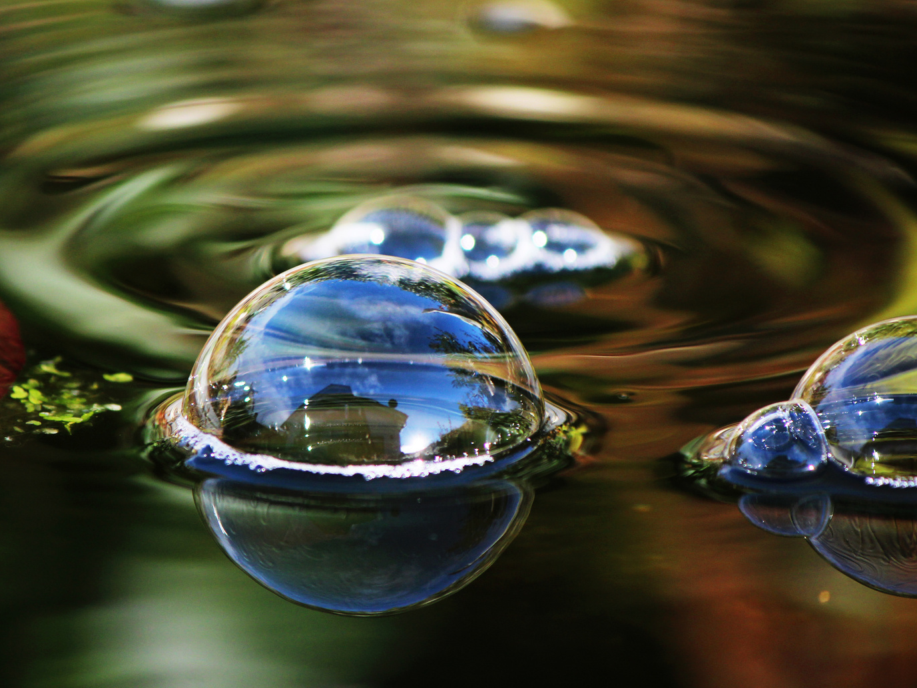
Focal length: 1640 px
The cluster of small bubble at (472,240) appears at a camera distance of 7.9 in.
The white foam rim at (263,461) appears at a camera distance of 5.6 in.
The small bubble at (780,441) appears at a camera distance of 5.7 in.
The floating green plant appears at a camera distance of 6.1 in.
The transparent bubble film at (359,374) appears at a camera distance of 5.6 in.
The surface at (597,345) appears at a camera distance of 6.7 in.
